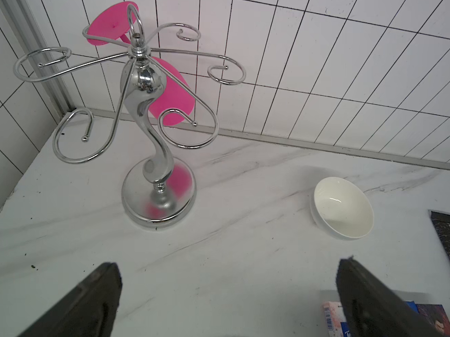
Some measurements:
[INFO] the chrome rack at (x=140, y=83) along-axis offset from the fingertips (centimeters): 19.6
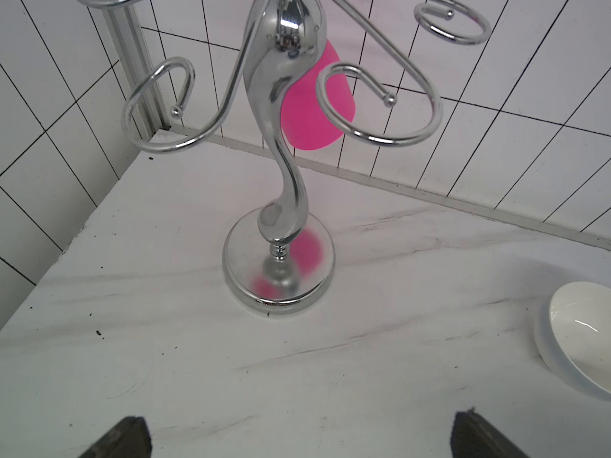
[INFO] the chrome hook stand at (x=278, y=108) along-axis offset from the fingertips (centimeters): 19.2
